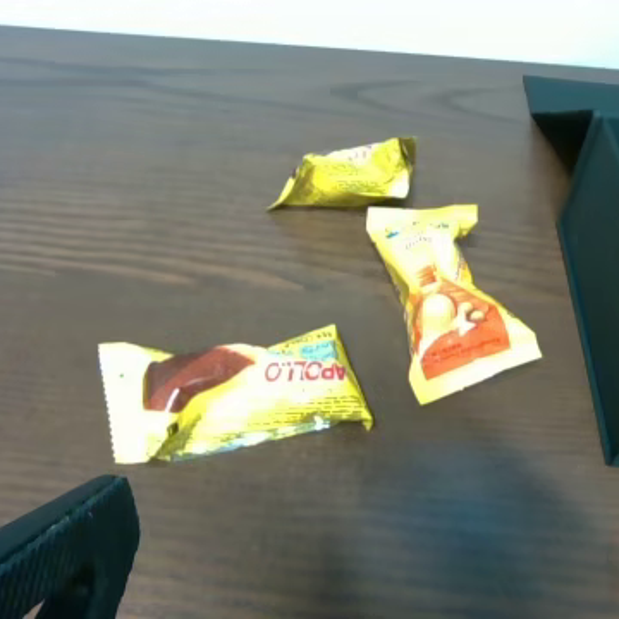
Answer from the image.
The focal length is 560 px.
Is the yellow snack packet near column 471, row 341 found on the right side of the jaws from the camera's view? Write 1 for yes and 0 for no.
1
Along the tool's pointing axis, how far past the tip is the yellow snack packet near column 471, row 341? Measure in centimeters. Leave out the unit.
16.9
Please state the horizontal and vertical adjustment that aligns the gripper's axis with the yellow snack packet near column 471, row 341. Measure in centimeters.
4.1 right, then 6.2 down
